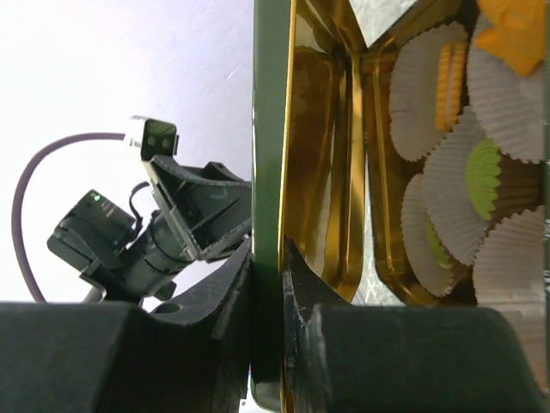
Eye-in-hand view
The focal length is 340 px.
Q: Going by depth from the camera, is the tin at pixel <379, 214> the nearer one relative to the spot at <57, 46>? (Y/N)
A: Y
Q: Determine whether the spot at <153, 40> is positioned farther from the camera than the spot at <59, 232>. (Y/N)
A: Y
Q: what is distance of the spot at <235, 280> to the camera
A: Estimated at 9.7 cm.
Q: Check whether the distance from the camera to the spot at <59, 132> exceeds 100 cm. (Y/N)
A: N
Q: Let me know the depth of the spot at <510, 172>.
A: About 14.6 cm.
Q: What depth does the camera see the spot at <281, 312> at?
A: Close to 10.7 cm.
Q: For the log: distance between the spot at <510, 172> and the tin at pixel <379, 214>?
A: Around 12.4 cm, point to point.
